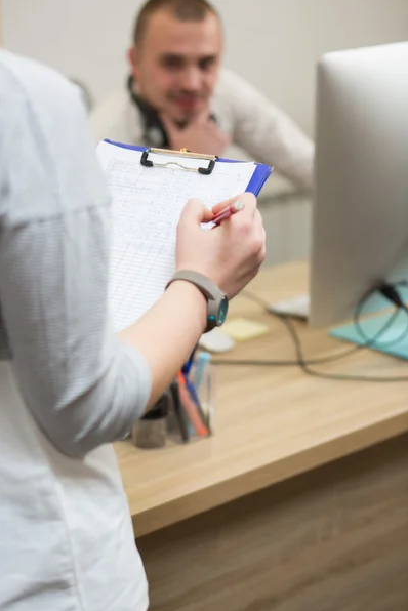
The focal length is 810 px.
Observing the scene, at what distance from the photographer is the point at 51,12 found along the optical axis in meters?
2.50

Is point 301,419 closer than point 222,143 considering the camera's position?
Yes

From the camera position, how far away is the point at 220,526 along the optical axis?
3.55 feet

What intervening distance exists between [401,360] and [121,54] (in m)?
1.71

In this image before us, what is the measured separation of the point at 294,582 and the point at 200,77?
149cm

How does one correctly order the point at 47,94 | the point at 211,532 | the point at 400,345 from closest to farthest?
the point at 47,94 < the point at 211,532 < the point at 400,345

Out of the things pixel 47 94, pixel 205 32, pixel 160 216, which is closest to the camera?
pixel 47 94

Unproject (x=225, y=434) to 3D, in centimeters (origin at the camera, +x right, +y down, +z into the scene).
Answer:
(3, 18, 112)

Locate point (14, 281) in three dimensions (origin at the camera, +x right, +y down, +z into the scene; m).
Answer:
(-0.13, -0.02, 0.56)

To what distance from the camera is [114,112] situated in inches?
92.4

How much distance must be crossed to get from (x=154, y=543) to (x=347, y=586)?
403mm

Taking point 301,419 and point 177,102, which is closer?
point 301,419

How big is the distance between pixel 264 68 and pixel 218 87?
23.8 inches

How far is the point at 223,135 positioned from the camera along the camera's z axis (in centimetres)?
232

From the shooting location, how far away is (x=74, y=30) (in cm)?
256

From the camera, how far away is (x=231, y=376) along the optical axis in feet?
4.29

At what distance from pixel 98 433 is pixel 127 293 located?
0.66ft

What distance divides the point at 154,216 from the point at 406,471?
0.69 m

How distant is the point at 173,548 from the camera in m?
1.04

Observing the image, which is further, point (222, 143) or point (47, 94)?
point (222, 143)

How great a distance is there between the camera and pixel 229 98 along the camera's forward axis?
8.10ft

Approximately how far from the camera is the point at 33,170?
56 centimetres

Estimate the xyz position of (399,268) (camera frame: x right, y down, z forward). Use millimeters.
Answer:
(337, -65, 1397)
